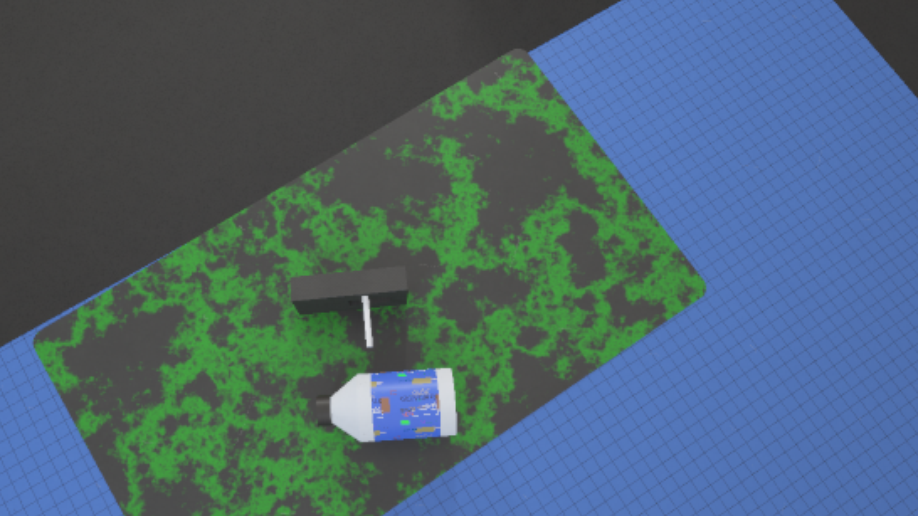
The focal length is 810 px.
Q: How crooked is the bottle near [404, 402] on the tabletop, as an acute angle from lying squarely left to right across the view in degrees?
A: 5
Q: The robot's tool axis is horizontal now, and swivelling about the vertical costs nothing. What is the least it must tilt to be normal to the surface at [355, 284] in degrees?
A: 89
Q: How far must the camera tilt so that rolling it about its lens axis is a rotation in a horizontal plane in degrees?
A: 16
